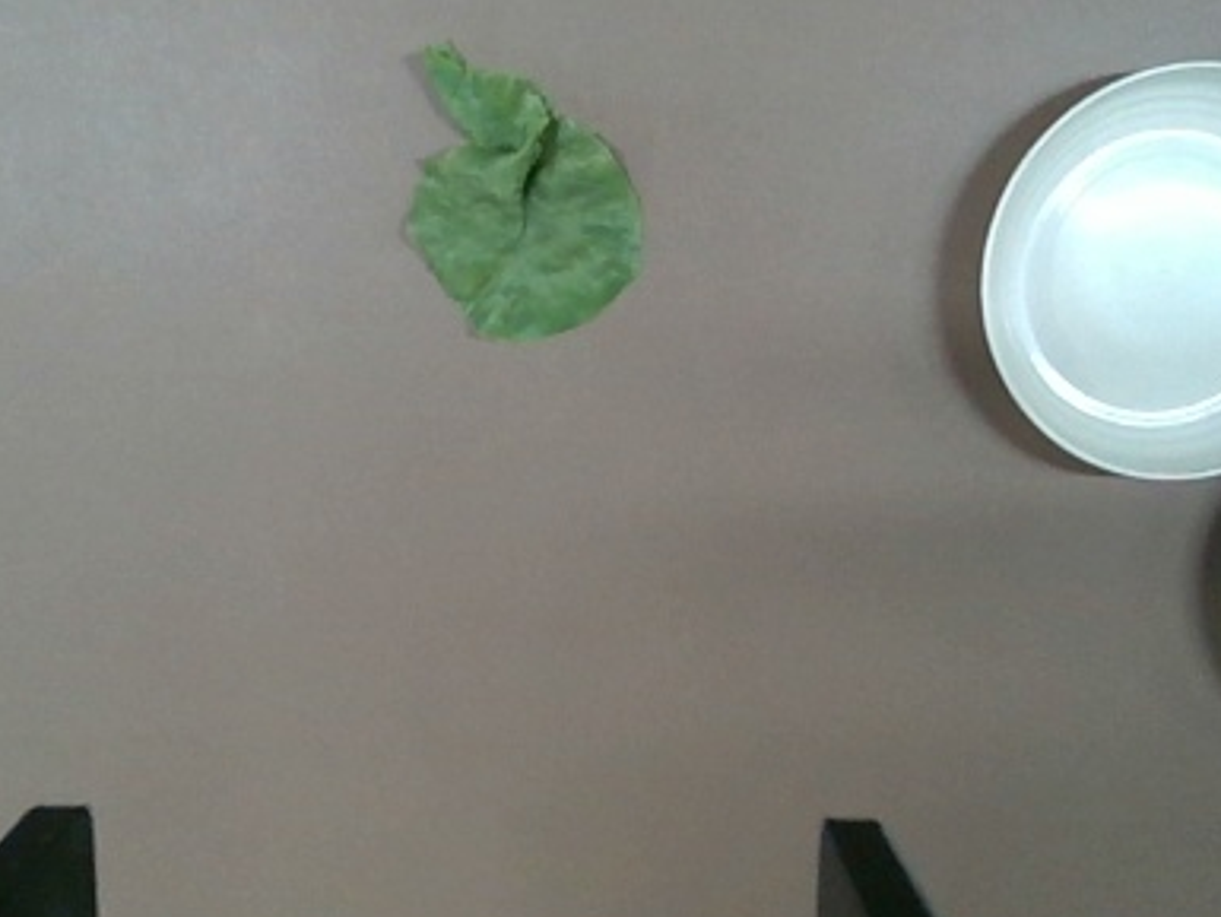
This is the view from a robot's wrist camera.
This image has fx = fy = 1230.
Measured across, the leaf at pixel (521, 223) comes to 11 centimetres.
The distance between the camera and the leaf at pixel (521, 223) comes out to 59 centimetres.
